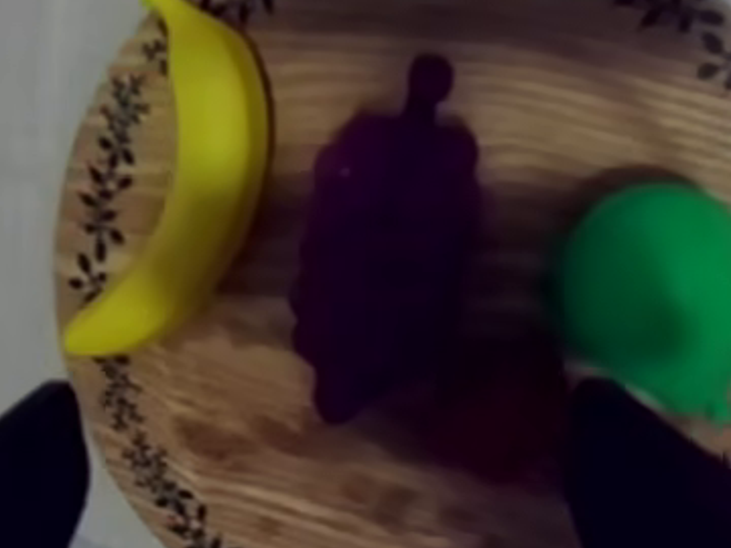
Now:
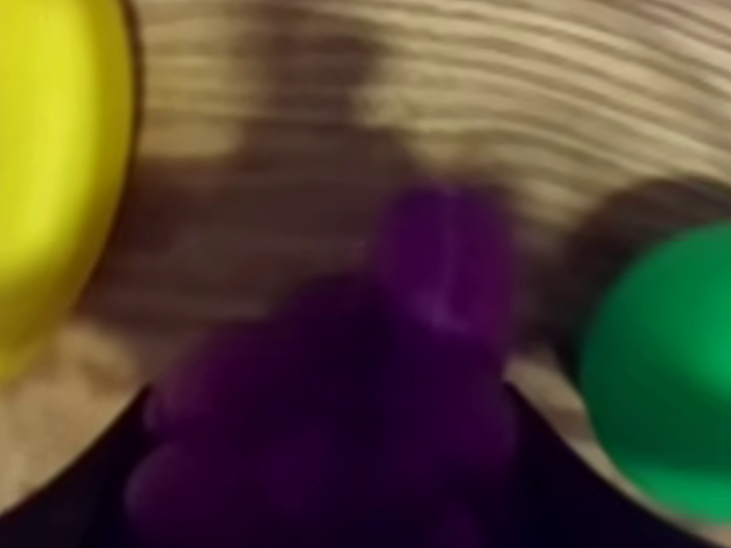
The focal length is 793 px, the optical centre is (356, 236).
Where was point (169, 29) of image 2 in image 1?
[291, 91]
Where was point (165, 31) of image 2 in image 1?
[288, 92]
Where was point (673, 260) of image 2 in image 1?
[603, 204]
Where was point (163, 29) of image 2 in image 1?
[287, 91]
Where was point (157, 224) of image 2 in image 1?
[284, 219]
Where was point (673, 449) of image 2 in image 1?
[610, 322]
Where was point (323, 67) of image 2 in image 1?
[389, 110]
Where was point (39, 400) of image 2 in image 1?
[196, 351]
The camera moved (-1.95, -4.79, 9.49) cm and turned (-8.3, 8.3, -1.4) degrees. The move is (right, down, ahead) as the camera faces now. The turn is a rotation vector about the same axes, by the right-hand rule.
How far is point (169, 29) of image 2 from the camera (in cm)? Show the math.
Match in image 1: (291, 91)
Lens distortion: too large to triangulate
Depth by eye ≈ 18.1 cm
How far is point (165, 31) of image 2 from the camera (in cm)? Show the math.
Match in image 1: (288, 92)
Lens distortion: too large to triangulate
Depth by eye ≈ 18.1 cm
